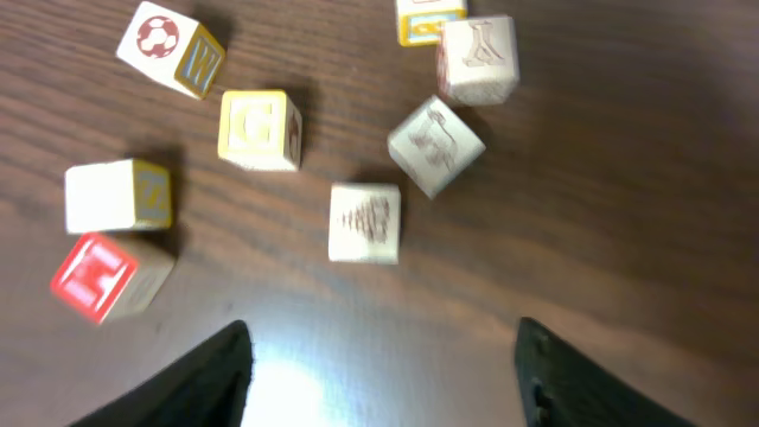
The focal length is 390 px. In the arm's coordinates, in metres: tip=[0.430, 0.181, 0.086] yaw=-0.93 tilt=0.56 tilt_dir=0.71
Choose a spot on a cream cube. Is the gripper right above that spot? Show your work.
Cream cube: pixel (116, 190)
Going straight down, the gripper lands at: (385, 307)
Error right in the image ≈ -0.119 m
Error up in the image ≈ 0.053 m
Image right, in the arm's axes = (cos(yaw), sin(yaw)) = (cos(-0.93), sin(-0.93)) = (0.598, -0.802)
Image up, in the arm's axes = (-sin(yaw), cos(yaw)) = (0.802, 0.598)
Move = error right × image right + error up × image up = -0.119 × (0.598, -0.802) + 0.053 × (0.802, 0.598) = (-0.029, 0.127) m
New position = tip + move = (0.430, 0.181) + (-0.029, 0.127) = (0.401, 0.308) m
Distance to move = √((-0.029)² + 0.127²) = 0.130 m
Lined up (within 0.02 m)? 0.130 ≥ 0.02, so no
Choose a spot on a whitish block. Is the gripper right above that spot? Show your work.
Whitish block: pixel (364, 208)
Going straight down, the gripper lands at: (385, 307)
Error right in the image ≈ -0.008 m
Error up in the image ≈ 0.045 m
Image right, in the arm's axes = (cos(yaw), sin(yaw)) = (cos(-0.93), sin(-0.93)) = (0.598, -0.802)
Image up, in the arm's axes = (-sin(yaw), cos(yaw)) = (0.802, 0.598)
Move = error right × image right + error up × image up = -0.008 × (0.598, -0.802) + 0.045 × (0.802, 0.598) = (0.031, 0.033) m
New position = tip + move = (0.430, 0.181) + (0.031, 0.033) = (0.461, 0.214) m
Distance to move = √(0.031² + 0.033²) = 0.045 m
Lined up (within 0.02 m)? 0.045 ≥ 0.02, so no
